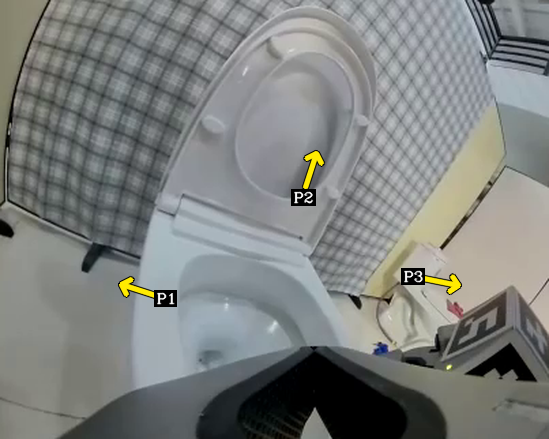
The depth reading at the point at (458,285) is 129.4 cm.
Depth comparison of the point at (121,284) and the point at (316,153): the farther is the point at (121,284).
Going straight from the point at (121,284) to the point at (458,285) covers 224.0 cm.
